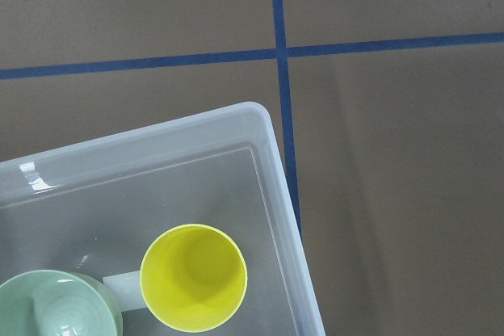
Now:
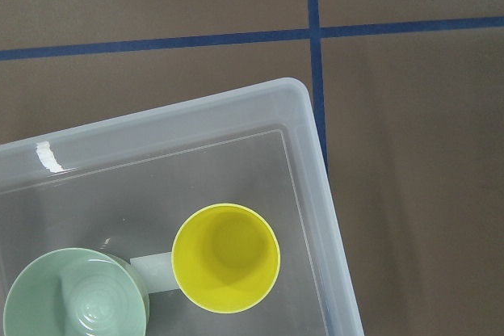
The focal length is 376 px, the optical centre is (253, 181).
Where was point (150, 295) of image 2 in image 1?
[124, 313]
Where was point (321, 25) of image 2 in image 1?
[287, 45]
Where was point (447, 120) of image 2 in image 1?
[410, 135]
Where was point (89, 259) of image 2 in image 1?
[59, 280]
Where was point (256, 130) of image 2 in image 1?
[226, 148]
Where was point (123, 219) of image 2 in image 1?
[96, 238]
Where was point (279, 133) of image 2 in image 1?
[248, 151]
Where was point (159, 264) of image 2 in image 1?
[132, 282]
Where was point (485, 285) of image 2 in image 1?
[449, 294]
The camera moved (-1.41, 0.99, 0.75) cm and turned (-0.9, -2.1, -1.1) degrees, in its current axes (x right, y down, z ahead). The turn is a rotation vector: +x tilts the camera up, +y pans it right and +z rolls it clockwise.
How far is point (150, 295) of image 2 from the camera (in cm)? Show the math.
Same point in image 1: (124, 313)
Lens distortion: small
Corrected for the turn = (124, 313) rotated by (0.9, 2.1, 1.1) degrees = (137, 303)
Shift in x = 137 - 150 = -13 px
Pixels from centre = 137 - 253 = -116 px
Depth = (focal length * move right - pixels from centre * move ahead) / shift = (376 * (-1.41) - (-116) * 0.75) / (-13) = (-530.16 - (-87)) / (-13) = -443.16 / (-13) = 34.1 cm
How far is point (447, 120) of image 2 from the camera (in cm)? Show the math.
Same point in image 1: (410, 135)
Lens distortion: small
Corrected for the turn = (410, 135) rotated by (0.9, 2.1, 1.1) degrees = (428, 131)
Shift in x = 428 - 447 = -19 px
Pixels from centre = 428 - 253 = 175 px
Depth = (focal length * move right - pixels from centre * move ahead) / shift = (376 * (-1.41) - 175 * 0.75) / (-19) = (-530.16 - 131.25) / (-19) = -661.41 / (-19) = 34.8 cm
